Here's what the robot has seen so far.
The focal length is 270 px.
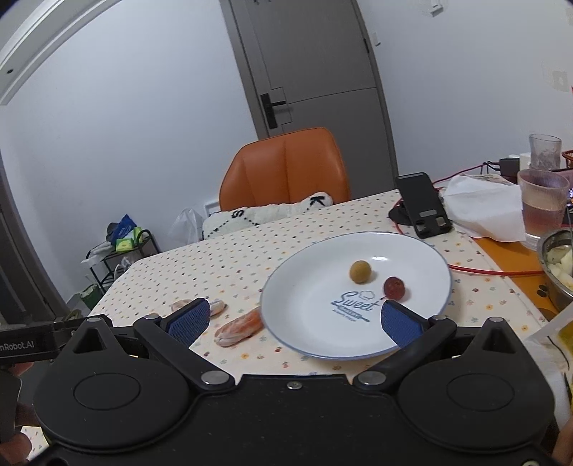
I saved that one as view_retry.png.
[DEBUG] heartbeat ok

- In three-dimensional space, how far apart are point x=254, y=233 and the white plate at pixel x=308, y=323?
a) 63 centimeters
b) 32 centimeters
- b
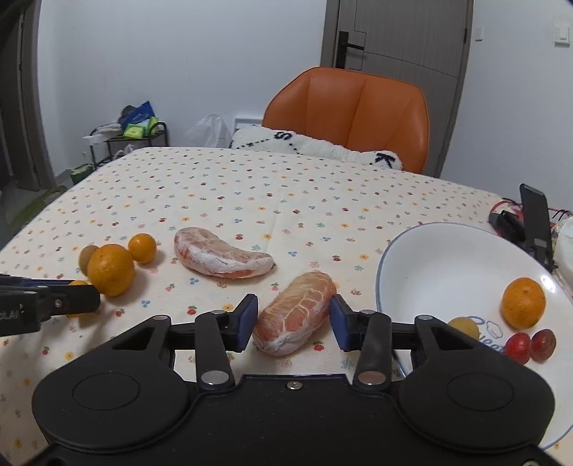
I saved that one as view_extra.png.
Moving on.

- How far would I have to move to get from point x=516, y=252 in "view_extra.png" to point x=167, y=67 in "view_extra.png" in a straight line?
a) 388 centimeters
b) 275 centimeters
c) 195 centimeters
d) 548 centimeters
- c
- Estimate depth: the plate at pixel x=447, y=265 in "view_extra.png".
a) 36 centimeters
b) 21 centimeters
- b
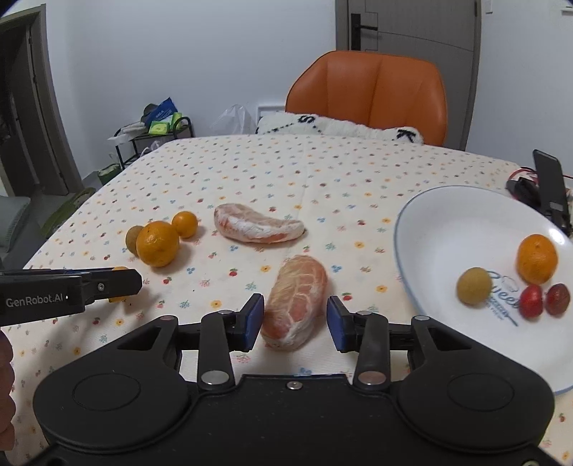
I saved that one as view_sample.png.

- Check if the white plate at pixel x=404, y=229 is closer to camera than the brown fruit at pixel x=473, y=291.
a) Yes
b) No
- b
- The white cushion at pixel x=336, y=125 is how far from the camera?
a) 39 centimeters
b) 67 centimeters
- b
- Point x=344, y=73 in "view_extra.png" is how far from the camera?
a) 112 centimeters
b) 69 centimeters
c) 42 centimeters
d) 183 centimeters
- b
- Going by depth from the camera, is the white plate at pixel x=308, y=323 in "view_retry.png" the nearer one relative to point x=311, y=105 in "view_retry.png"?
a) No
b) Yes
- b
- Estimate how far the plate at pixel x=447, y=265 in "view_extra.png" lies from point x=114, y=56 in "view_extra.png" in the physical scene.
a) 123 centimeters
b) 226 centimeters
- b
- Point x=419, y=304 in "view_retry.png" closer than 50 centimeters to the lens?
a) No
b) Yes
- b
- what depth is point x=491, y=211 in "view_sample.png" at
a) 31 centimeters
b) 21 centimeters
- b
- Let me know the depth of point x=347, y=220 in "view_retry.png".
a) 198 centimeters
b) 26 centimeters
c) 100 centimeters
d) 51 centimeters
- d
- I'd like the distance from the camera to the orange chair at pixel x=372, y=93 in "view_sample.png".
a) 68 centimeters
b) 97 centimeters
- a
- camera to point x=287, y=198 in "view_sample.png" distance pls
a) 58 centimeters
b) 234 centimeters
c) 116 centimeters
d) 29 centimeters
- d
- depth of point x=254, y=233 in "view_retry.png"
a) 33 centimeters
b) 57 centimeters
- b
